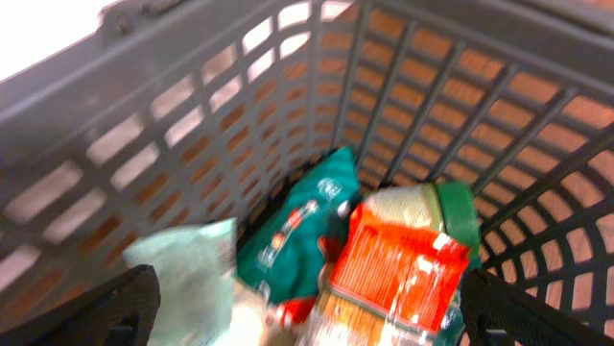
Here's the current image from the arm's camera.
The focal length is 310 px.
Depth to the green bag at (x=282, y=258), please. Use millimeters. I'd say 260 mm.
State whether the basket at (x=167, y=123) appears left or right of the gripper. That's left.
What's the horizontal offset of the green bag at (x=282, y=258) from the tool tip in this view? Use millimeters. Maybe 22 mm left.
As viewed from the wrist camera, by how much is the basket above or below the gripper's line? Use millimeters. Just 20 mm up.
